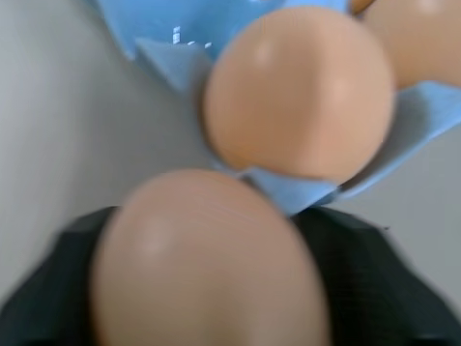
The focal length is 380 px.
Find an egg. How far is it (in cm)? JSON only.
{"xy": [209, 302], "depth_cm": 5.9}
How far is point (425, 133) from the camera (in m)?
0.08
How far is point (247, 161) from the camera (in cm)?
8.1
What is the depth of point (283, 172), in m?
0.08
